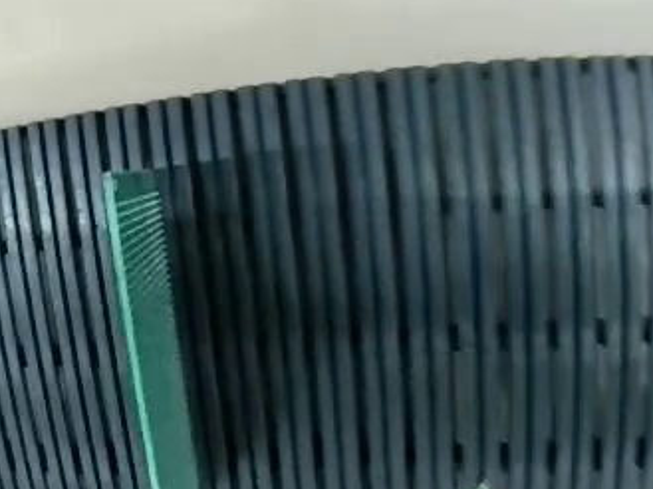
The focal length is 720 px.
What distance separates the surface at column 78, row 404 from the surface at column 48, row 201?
8cm.
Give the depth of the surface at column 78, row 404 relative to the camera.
25cm.
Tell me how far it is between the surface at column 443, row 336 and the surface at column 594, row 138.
8cm.
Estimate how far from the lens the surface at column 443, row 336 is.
23cm.
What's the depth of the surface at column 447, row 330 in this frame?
23cm.
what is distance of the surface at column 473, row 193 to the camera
22cm.
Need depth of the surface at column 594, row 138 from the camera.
21cm.
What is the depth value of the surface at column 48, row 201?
24cm.
